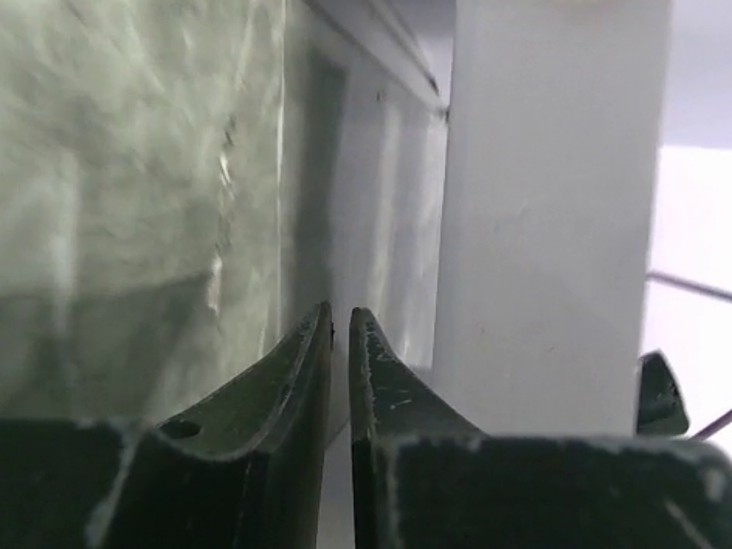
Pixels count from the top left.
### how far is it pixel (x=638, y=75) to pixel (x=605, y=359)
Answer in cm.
I get 7.5 cm.

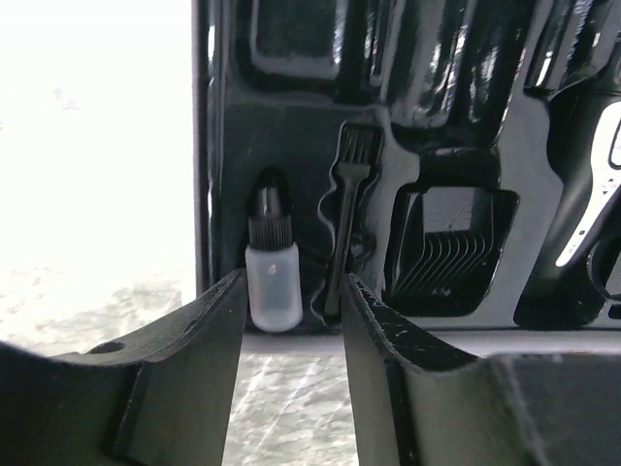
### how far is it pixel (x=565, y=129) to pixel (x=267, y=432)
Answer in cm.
I get 25.4 cm.

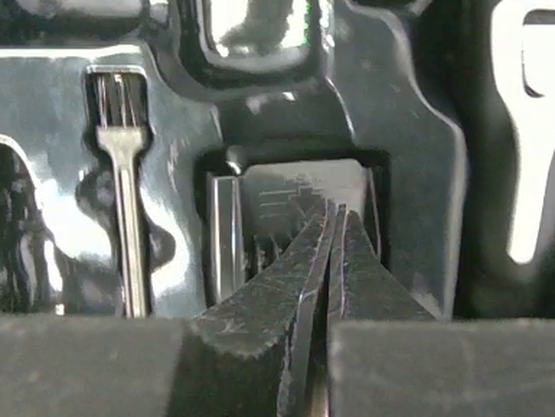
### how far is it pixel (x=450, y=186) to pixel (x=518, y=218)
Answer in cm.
I get 2.5 cm.

